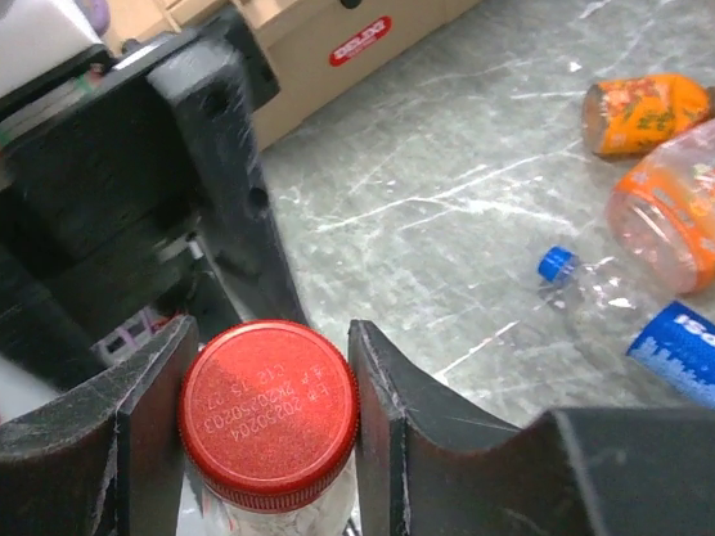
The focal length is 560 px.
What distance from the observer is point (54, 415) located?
78 mm

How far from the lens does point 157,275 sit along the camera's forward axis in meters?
0.182

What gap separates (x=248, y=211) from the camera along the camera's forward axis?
0.523 ft

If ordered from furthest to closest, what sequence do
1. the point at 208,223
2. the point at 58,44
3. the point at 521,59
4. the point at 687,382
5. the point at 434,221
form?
the point at 521,59 > the point at 434,221 > the point at 687,382 > the point at 208,223 > the point at 58,44

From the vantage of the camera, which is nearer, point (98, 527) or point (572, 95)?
point (98, 527)

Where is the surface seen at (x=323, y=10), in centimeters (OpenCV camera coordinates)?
(-3.3, -24.4, 52.5)

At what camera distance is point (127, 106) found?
5.22 inches

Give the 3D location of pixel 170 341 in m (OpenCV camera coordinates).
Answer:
(-0.041, 0.016, 0.119)

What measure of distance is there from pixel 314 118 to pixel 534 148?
247 millimetres

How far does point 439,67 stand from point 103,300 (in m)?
0.551

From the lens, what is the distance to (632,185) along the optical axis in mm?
459

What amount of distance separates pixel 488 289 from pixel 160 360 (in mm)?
449

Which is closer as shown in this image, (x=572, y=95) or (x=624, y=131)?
(x=624, y=131)

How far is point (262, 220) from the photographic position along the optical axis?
0.534 feet

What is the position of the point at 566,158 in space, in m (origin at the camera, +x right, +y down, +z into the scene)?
(0.199, -0.106, 0.558)

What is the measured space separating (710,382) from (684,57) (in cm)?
33.4

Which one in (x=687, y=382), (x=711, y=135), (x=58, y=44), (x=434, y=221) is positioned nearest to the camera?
(x=58, y=44)

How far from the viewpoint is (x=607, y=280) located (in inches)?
19.92

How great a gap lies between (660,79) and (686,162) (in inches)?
3.48

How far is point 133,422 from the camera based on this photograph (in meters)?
0.082

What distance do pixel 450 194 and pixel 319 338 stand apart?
0.469 meters

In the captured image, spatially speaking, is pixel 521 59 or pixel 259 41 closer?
pixel 259 41

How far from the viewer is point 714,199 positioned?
0.443m
